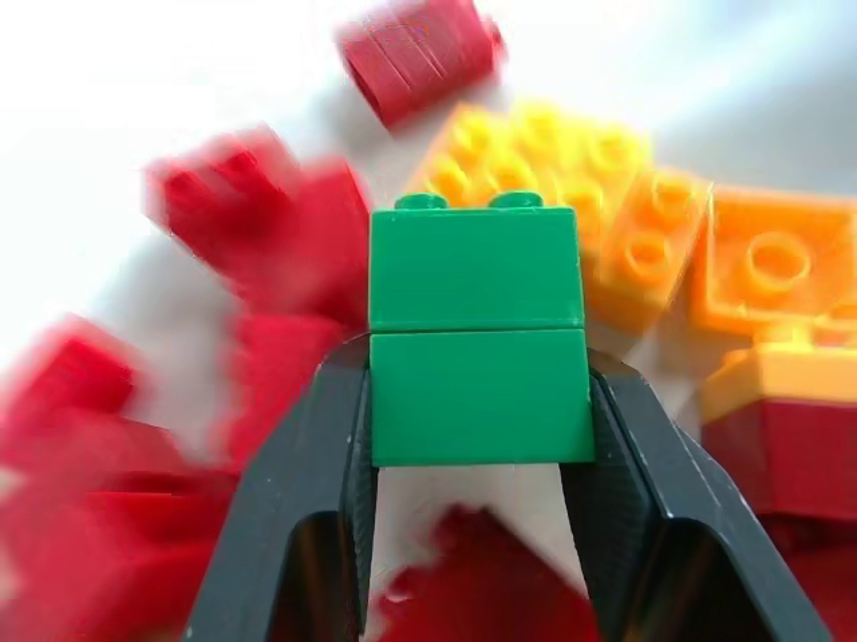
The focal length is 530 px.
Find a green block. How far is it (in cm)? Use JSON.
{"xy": [459, 397], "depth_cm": 7.7}
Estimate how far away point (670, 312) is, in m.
0.130
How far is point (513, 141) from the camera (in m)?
0.128
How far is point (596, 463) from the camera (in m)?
0.072
